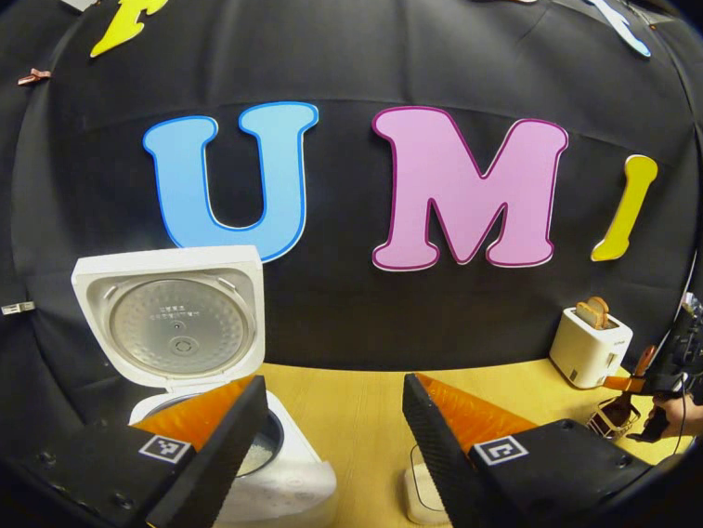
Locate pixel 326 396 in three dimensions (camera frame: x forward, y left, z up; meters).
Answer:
(0.621, 0.054, -0.346)

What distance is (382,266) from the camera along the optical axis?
1.753 feet

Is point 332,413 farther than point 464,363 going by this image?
No

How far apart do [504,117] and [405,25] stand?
0.256m

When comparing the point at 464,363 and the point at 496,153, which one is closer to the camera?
the point at 496,153

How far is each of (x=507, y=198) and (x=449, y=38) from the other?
34.5 centimetres

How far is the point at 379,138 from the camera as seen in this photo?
17.26 inches

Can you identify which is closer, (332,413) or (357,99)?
(357,99)

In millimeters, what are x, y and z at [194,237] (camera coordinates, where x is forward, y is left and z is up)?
(505, 296, 53)

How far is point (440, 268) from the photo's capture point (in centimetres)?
53.9

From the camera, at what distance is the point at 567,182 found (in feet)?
1.453

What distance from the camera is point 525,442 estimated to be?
0.213 feet

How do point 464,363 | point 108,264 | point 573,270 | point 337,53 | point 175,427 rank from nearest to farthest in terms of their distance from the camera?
point 175,427 < point 108,264 < point 337,53 < point 573,270 < point 464,363

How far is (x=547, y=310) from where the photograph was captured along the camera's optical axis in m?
0.594

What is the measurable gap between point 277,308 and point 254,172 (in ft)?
1.001

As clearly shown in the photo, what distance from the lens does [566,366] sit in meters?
0.582

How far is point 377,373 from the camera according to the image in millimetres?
702

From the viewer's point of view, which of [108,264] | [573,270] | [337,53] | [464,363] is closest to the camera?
[108,264]

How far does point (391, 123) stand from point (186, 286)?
40.3 cm

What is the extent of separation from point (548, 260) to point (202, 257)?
618 mm

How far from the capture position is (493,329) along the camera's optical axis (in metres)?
0.620

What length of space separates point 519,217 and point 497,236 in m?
0.059

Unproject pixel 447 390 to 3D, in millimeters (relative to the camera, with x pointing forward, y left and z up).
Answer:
(121, -44, -67)
